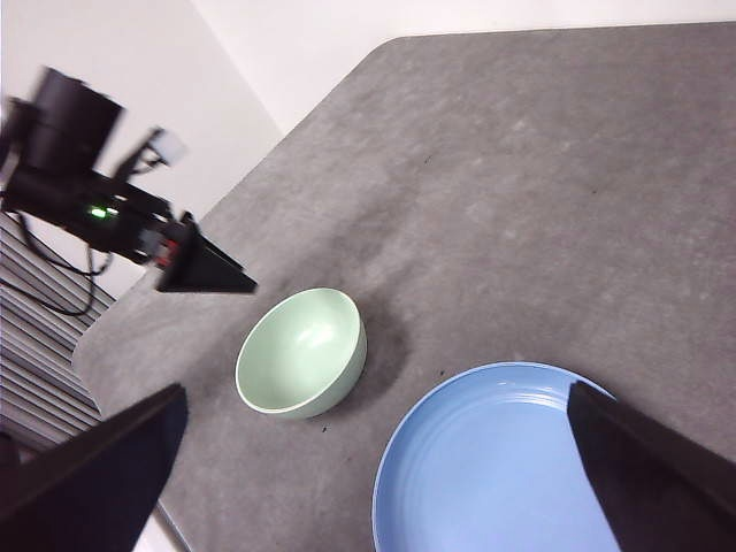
(1) How far is the plate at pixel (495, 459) displaced vertically from the end effector's aim, in the end effector frame? No need to be exact.
Solution: Down by 8 inches.
(2) How far must the fingertips go to be at the bowl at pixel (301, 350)? No need to be exact.
Solution: 17 inches.
(3) Gripper needs to go left or right to reach the plate?
Solution: Right.
